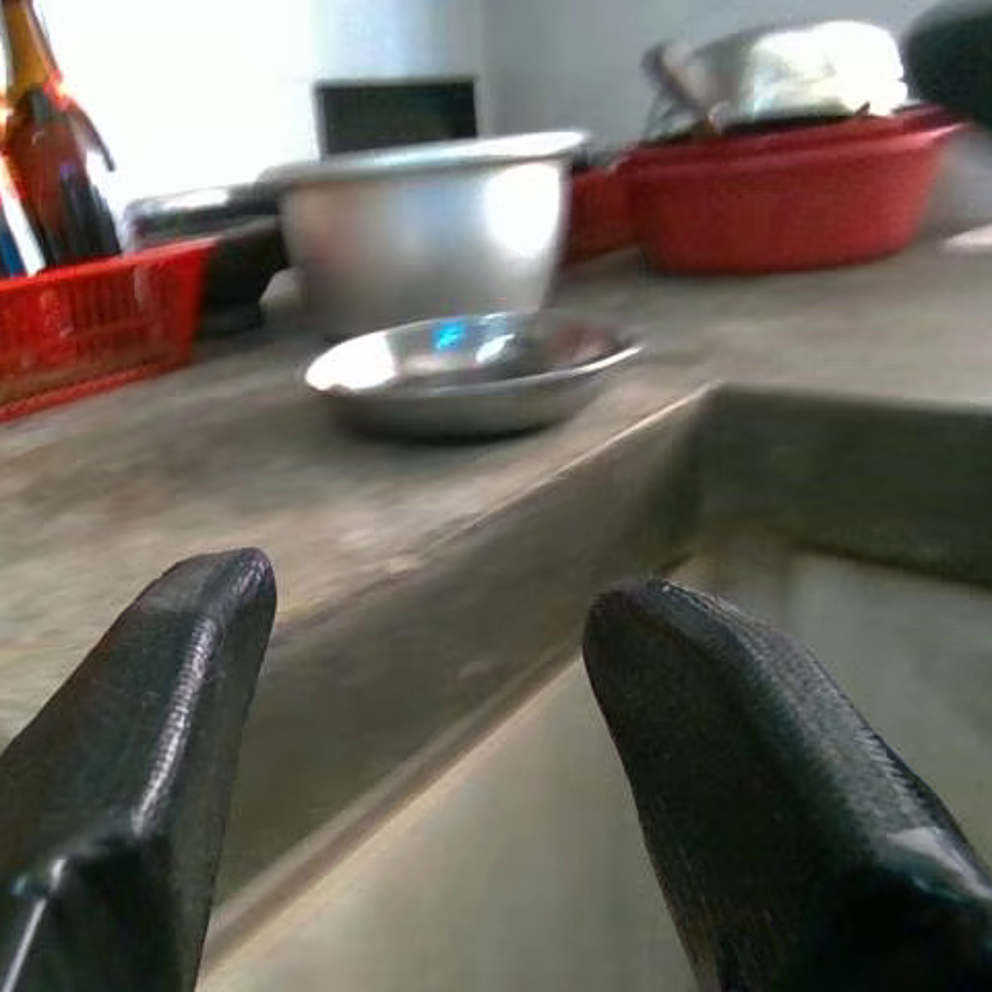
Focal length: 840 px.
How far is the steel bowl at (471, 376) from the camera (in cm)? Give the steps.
True size ≈ 14.0 cm
Endpoints: (313, 390), (618, 364)
Apparent size = √((618 − 313)² + (390 − 364)²) = 306 px
Depth = focal length × true size / apparent size = 840 × 14.0 / 306 = 38.4 cm
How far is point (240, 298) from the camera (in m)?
0.741
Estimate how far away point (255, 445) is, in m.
0.410
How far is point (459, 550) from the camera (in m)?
0.301
